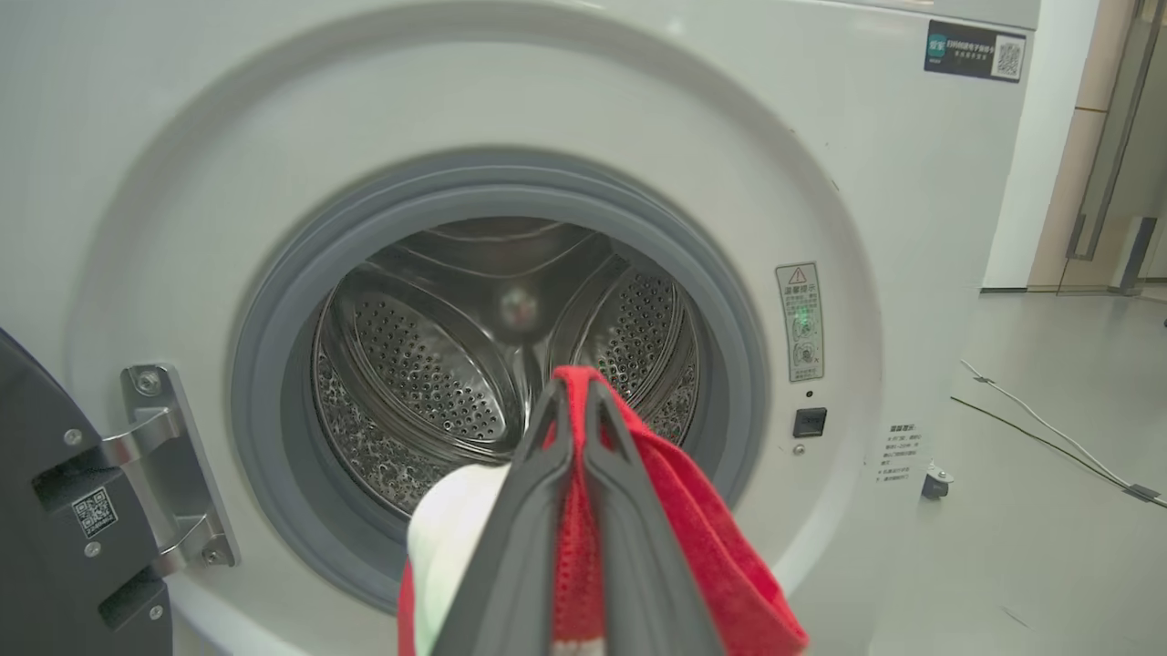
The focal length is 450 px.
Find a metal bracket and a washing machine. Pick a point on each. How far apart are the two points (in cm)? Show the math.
Metal bracket: at (156, 454), depth: about 24.1 cm
Washing machine: at (370, 203), depth: about 22.1 cm
Offset across the image: about 18.6 cm
Depth offset = 24.1 - 22.1 = 2.0 cm
Total distance = sqrt(offset across the image^2 + depth offset^2) = sqrt(18.6^2 + 2.0^2) = 18.7 cm
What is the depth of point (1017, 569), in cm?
75.6
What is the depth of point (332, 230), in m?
0.22
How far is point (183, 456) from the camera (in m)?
0.25
